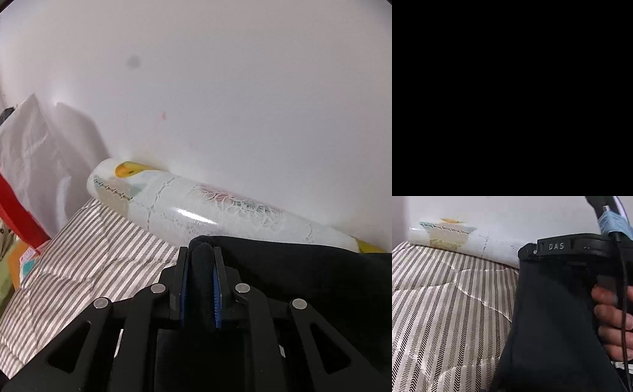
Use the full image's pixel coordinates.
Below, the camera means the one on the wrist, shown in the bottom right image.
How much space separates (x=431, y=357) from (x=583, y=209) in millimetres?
335

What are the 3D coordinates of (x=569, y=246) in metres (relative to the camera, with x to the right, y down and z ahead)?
(0.048, -0.042, 0.149)

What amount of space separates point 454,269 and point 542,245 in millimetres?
127

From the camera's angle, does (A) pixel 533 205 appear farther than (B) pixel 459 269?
Yes

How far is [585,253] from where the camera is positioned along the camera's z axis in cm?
13.8

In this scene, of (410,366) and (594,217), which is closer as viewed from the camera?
(410,366)

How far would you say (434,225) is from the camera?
0.26 metres

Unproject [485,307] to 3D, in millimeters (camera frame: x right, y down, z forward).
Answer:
(-30, 15, 201)

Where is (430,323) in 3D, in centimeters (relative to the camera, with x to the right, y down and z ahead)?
(-7.3, 2.5, 15.3)

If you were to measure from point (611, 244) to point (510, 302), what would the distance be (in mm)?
136

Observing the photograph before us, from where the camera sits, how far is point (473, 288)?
22.3cm

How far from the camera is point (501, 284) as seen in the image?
25.5 centimetres

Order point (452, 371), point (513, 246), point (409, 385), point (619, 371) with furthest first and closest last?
point (513, 246)
point (619, 371)
point (452, 371)
point (409, 385)

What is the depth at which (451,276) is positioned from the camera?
0.23m

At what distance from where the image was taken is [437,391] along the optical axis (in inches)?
4.25

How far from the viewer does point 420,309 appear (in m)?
0.16

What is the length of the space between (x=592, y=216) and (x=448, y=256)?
264 millimetres

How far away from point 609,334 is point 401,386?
182 millimetres

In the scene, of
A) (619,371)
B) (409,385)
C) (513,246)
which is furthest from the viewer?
(513,246)

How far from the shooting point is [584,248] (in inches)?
5.46

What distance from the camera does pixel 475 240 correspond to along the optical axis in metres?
0.28

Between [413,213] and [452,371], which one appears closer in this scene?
[452,371]

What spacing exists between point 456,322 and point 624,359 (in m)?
0.16
